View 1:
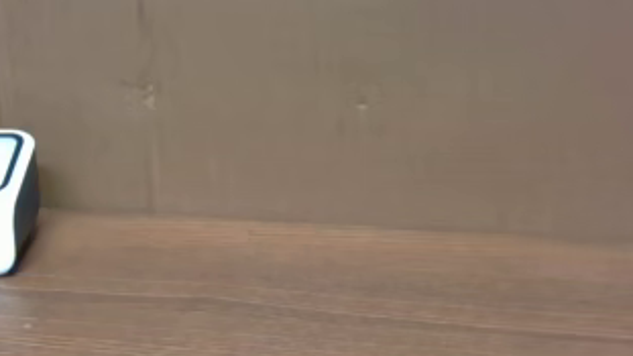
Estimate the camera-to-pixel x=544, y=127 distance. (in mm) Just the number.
598
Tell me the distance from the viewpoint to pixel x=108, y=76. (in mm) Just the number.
596
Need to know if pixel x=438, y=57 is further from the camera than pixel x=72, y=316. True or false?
true
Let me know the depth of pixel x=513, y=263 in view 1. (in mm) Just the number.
581
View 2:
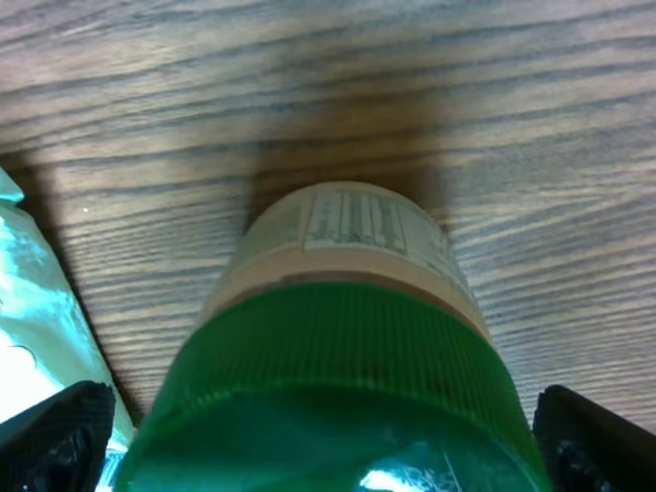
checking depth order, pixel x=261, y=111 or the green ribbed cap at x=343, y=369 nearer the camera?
green ribbed cap at x=343, y=369
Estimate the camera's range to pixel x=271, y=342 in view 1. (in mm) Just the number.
443
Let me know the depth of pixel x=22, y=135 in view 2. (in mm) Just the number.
129
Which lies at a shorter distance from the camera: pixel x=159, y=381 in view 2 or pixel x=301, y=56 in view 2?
pixel x=301, y=56 in view 2
